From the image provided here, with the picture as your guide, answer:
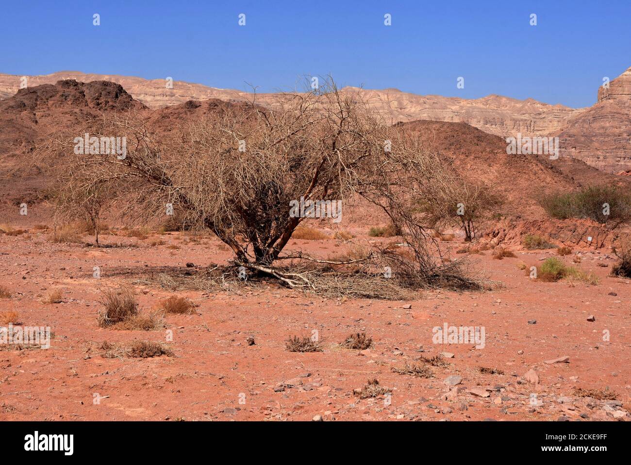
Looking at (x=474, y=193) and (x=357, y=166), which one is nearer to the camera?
(x=357, y=166)

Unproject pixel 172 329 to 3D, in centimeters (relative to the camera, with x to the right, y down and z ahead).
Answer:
(-219, 148, 838)

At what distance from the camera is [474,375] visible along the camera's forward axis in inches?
243

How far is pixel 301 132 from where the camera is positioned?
11.9 metres

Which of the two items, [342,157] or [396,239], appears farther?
[396,239]

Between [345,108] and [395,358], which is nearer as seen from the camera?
[395,358]

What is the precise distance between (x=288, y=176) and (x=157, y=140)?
11.4ft

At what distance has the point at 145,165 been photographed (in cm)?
1198

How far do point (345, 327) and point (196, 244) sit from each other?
1472 cm

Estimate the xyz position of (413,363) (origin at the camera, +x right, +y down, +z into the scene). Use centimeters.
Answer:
(118, 156, 656)

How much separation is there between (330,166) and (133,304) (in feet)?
16.6

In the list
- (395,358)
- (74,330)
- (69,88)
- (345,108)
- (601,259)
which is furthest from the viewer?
(69,88)

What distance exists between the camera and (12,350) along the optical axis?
6.93 metres

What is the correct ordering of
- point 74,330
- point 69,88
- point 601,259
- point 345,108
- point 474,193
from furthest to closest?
point 69,88 → point 474,193 → point 601,259 → point 345,108 → point 74,330

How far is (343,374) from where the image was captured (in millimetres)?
6230

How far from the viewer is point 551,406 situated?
505 cm

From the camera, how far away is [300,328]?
8625mm

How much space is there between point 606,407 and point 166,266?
39.9 feet

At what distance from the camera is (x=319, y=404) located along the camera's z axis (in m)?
5.21

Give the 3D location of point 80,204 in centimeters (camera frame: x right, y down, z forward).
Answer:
(-522, -62, 1217)

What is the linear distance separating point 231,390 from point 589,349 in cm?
492

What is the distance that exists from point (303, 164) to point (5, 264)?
8839 millimetres

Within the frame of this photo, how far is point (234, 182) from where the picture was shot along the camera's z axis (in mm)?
11117
